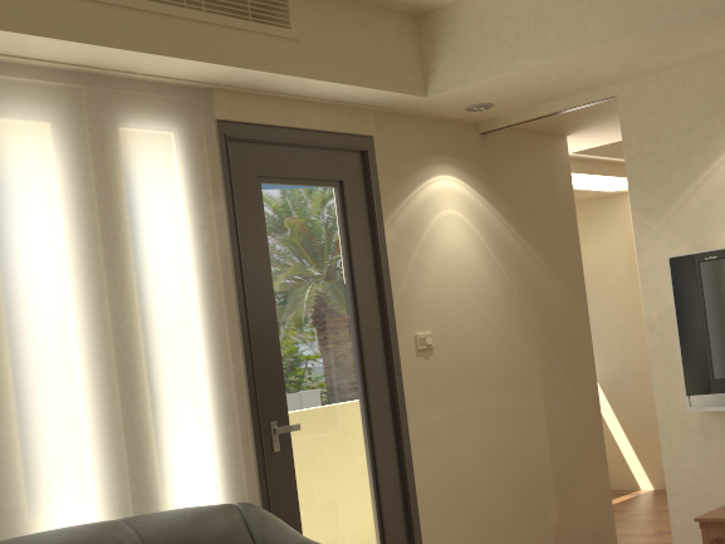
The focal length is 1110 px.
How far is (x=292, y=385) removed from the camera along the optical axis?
5.04 meters

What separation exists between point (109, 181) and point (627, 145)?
8.58 ft

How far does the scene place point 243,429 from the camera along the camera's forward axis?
470 centimetres

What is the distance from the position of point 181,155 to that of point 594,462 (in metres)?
3.37

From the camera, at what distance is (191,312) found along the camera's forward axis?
460 cm

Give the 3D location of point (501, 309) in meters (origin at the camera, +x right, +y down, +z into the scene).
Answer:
(0.78, 0.21, 6.19)

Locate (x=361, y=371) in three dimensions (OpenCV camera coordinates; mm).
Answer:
(-5, 478, 5354)

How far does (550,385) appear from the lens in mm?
6443

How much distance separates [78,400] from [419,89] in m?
2.28

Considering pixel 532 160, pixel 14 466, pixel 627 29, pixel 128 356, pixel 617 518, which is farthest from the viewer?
pixel 617 518

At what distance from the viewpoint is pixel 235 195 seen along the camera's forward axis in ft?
16.1

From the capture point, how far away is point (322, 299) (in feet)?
17.2

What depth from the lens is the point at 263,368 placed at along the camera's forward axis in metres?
4.88

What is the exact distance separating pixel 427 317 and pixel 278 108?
134 cm

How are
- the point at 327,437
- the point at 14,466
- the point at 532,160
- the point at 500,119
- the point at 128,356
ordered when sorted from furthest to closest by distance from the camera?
the point at 532,160 → the point at 500,119 → the point at 327,437 → the point at 128,356 → the point at 14,466

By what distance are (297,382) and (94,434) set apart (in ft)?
3.68

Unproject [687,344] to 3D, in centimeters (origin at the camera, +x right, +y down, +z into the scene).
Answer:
(156, 35, 526)

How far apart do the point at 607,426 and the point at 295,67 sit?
5576 millimetres

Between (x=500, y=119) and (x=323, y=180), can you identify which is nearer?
(x=323, y=180)

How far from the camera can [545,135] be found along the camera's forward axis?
22.2ft

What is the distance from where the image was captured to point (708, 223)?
17.4 feet

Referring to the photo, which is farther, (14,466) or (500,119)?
(500,119)
